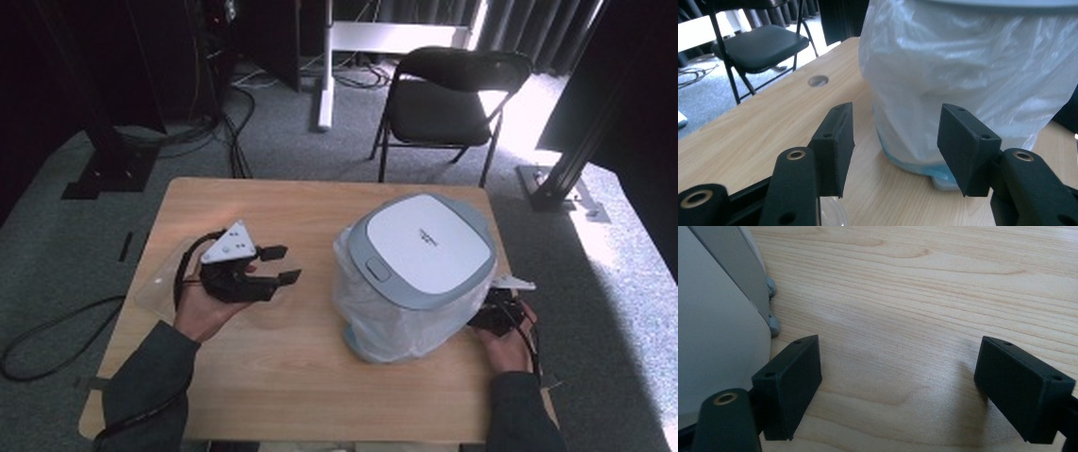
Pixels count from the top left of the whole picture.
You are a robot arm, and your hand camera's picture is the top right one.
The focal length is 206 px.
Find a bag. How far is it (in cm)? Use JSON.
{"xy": [969, 71], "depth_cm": 15.9}
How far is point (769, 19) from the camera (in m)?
2.01
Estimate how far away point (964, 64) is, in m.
0.15
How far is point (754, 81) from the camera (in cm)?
142.4
